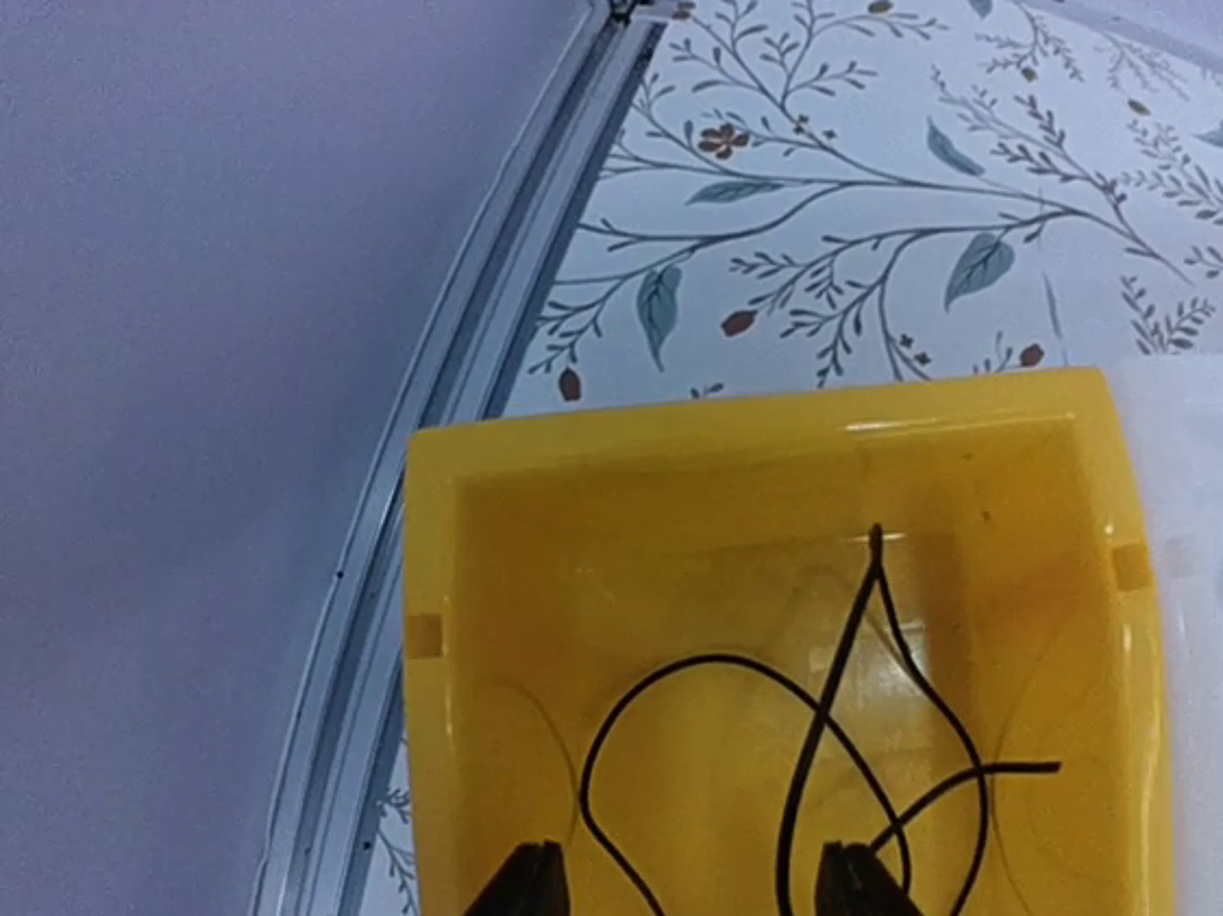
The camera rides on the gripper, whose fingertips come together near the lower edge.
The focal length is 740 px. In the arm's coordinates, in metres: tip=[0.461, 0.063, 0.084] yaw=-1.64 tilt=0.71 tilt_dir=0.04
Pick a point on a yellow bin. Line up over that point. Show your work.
Yellow bin: at (588, 549)
Spot straight below the gripper: (722, 797)
Gap right in the picture ≈ -0.024 m
Gap up in the picture ≈ 0.054 m
Picture right, in the arm's axes = (cos(yaw), sin(yaw)) = (cos(-1.64), sin(-1.64)) = (-0.069, -0.998)
Picture up, in the arm's axes = (-sin(yaw), cos(yaw)) = (0.998, -0.069)
Move = gap right × picture right + gap up × picture up = -0.024 × (-0.069, -0.998) + 0.054 × (0.998, -0.069) = (0.056, 0.020) m
Goal = tip + move = (0.461, 0.063) + (0.056, 0.020) = (0.517, 0.083) m
Distance to move = √(0.056² + 0.020²) = 0.059 m
Lined up already (within 0.02 m)? 0.059 ≥ 0.02, so no
